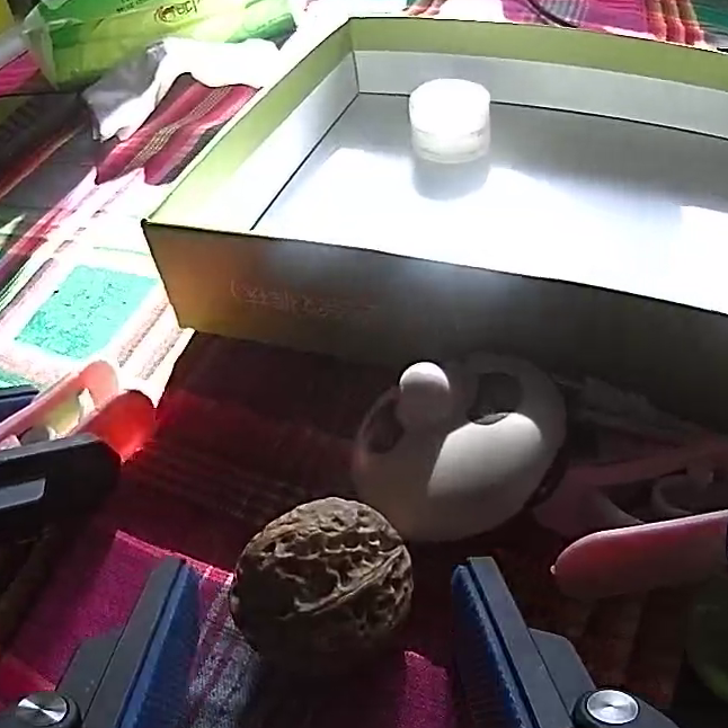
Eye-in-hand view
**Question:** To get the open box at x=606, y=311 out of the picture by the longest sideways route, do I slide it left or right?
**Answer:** left

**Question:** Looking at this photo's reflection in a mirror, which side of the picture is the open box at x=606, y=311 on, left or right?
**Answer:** left

